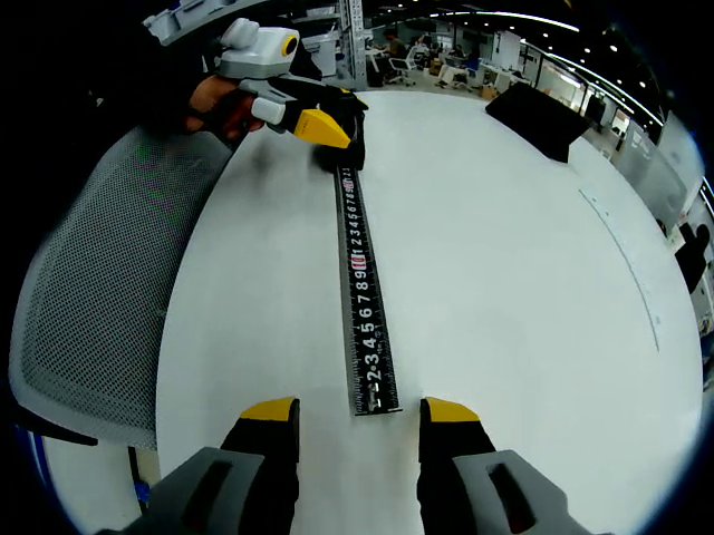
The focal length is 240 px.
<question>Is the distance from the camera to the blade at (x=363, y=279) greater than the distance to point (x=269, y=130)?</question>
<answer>No.</answer>
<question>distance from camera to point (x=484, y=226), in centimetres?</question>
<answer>Approximately 18.3 centimetres.</answer>
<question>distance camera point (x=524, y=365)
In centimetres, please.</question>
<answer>Approximately 12.4 centimetres.</answer>
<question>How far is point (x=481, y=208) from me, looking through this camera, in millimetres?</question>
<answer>Approximately 196 millimetres.</answer>
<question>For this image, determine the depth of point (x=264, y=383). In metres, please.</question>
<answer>Approximately 0.133 metres.</answer>
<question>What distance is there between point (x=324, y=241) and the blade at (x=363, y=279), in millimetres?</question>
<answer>Approximately 47 millimetres.</answer>
